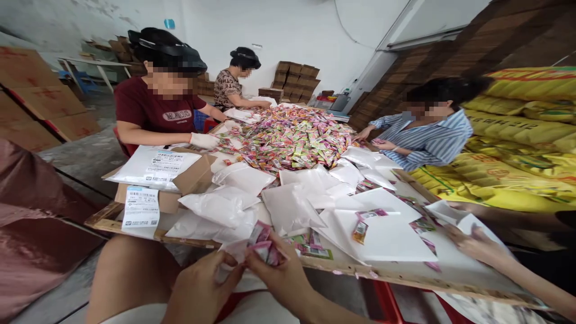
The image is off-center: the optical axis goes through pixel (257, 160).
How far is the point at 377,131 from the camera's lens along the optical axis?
2.107 m

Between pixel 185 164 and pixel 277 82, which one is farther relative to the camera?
pixel 277 82

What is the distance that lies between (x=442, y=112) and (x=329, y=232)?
1.168 m

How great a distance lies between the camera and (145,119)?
647mm

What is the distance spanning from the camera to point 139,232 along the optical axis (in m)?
0.347

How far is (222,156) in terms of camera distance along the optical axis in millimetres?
711

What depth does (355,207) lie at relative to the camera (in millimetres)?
530

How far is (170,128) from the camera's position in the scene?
0.749 meters

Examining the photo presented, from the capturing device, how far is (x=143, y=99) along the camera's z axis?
1.953ft

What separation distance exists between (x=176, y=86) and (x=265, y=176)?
2.065 ft

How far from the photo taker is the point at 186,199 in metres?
0.342

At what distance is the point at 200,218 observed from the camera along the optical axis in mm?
361

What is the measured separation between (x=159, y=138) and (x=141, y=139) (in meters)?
0.061

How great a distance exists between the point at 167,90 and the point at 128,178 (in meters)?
0.484

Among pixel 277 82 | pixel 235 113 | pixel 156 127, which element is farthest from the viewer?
pixel 277 82

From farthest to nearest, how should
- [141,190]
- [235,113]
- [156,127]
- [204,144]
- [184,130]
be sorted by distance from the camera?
[235,113]
[184,130]
[156,127]
[204,144]
[141,190]

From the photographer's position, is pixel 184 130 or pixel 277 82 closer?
pixel 184 130

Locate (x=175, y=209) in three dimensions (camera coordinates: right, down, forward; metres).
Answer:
(-0.211, 0.169, 0.361)

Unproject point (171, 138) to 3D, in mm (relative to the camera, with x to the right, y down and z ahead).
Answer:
(-376, -121, 613)

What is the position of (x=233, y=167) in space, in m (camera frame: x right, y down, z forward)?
(-0.098, 0.043, 0.588)

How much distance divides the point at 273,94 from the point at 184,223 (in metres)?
2.126

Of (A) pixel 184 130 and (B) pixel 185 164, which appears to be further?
(A) pixel 184 130

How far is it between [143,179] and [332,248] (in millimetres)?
577
